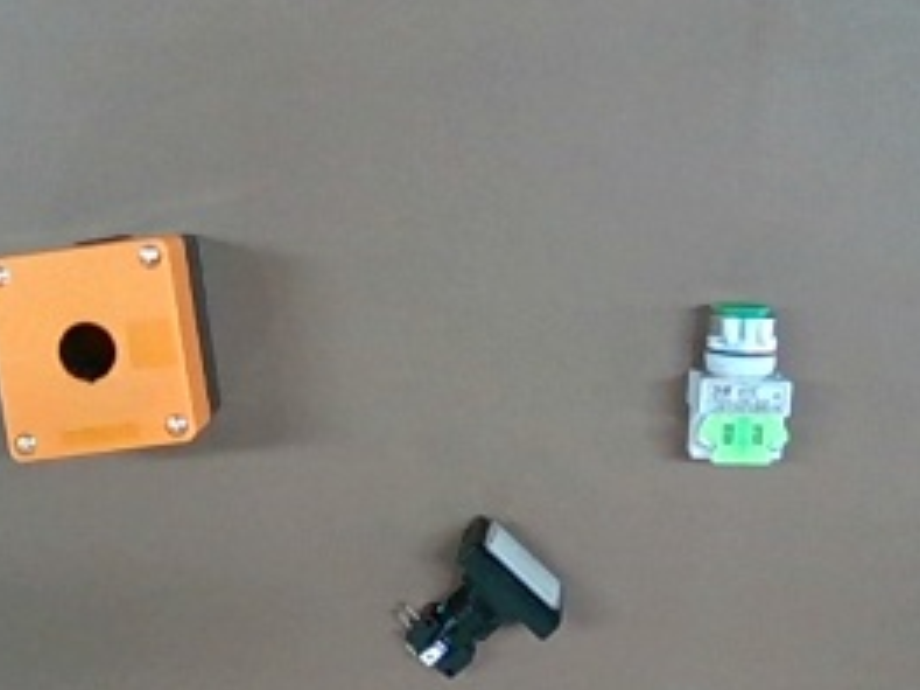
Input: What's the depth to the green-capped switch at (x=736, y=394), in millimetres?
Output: about 542 mm
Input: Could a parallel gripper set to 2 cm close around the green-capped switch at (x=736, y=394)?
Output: no
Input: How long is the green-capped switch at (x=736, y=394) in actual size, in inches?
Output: about 2.5 in
